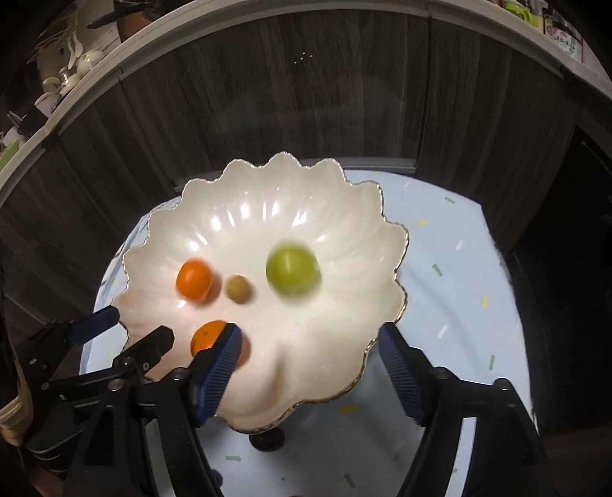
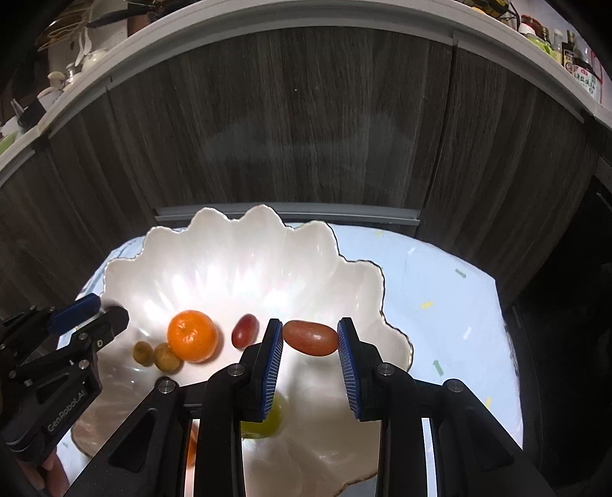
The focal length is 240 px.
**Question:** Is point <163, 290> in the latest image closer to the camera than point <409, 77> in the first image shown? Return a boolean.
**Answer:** true

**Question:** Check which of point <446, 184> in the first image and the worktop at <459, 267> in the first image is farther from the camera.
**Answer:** point <446, 184> in the first image

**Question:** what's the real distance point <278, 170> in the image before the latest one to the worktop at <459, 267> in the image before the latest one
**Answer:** around 23.7 centimeters

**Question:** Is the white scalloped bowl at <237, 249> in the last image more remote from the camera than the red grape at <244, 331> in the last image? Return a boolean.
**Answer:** true

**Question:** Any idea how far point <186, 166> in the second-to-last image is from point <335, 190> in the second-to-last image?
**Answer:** around 41.6 centimeters

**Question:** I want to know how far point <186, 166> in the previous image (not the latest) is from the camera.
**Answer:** around 46.8 centimeters

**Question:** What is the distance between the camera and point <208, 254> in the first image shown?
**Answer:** around 27.1 centimeters

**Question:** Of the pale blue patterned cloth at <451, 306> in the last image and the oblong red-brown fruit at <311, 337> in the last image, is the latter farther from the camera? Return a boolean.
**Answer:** false

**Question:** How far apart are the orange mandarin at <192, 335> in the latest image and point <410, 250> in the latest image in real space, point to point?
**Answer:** around 24.5 centimeters

